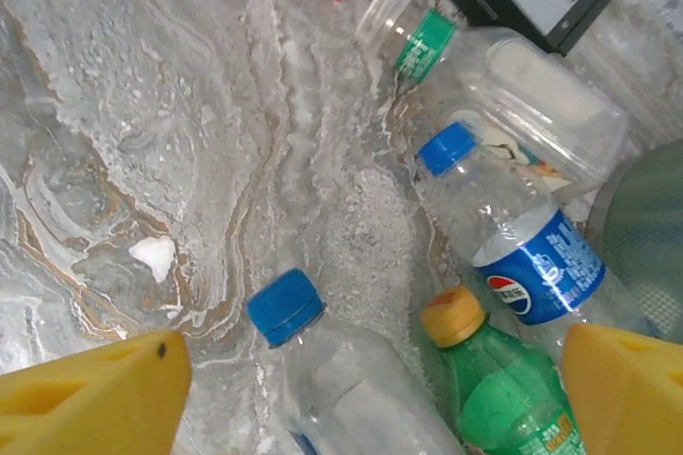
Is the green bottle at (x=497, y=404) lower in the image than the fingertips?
Yes
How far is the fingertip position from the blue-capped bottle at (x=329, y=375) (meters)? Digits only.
0.101
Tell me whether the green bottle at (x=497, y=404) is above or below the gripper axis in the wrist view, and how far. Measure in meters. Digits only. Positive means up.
-0.110
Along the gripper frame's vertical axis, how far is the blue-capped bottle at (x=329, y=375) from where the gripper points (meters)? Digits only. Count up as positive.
-0.078
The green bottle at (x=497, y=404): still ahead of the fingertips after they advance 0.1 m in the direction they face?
No
